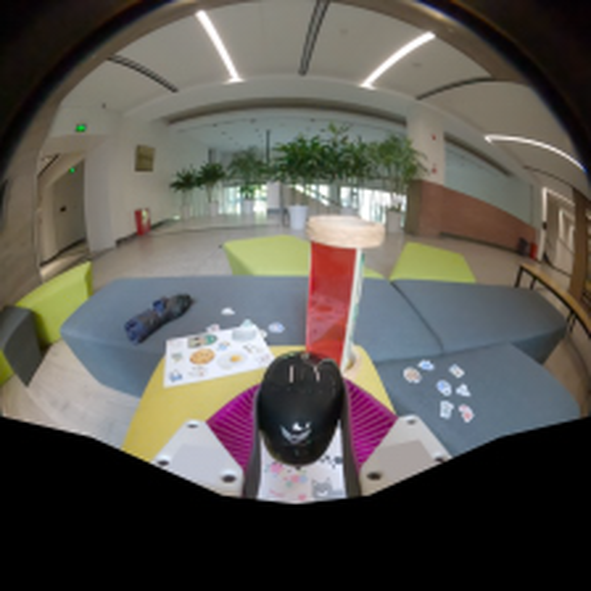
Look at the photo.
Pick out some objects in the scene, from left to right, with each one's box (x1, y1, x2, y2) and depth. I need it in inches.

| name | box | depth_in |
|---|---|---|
| wooden table | [121, 346, 393, 462] | 11.0 |
| dark blue folded umbrella | [124, 296, 193, 343] | 22.4 |
| red fire extinguisher box | [135, 208, 150, 235] | 165.8 |
| green potted plant | [169, 166, 198, 219] | 206.0 |
| green potted plant | [198, 164, 227, 216] | 208.4 |
| lime green ottoman | [224, 235, 383, 280] | 45.4 |
| lime green ottoman | [390, 243, 475, 282] | 46.2 |
| small sticker | [404, 367, 422, 383] | 16.9 |
| small sticker | [438, 380, 451, 396] | 14.9 |
| small sticker | [441, 401, 454, 420] | 13.0 |
| small sticker | [459, 404, 475, 422] | 12.1 |

